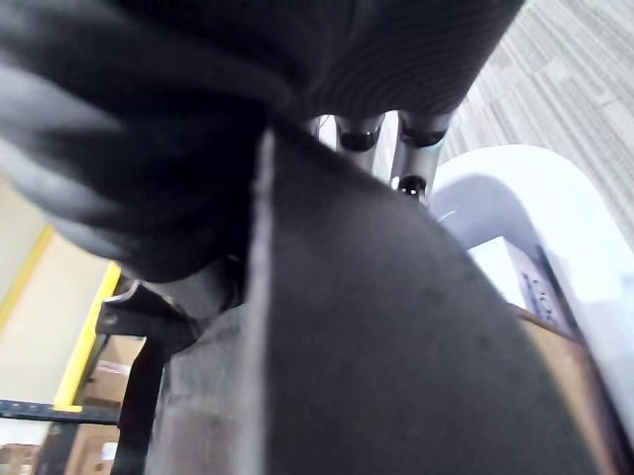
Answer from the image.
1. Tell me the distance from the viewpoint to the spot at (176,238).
Approximately 2.9 in.
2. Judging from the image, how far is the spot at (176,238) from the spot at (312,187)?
Approximately 1.4 in.
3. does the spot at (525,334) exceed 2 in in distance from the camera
Yes.
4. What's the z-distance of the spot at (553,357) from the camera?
Approximately 5.6 in.
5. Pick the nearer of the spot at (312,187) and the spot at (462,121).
The spot at (312,187).
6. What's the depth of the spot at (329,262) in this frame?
Approximately 2.8 in.
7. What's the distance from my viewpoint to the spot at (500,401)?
Approximately 2.8 in.
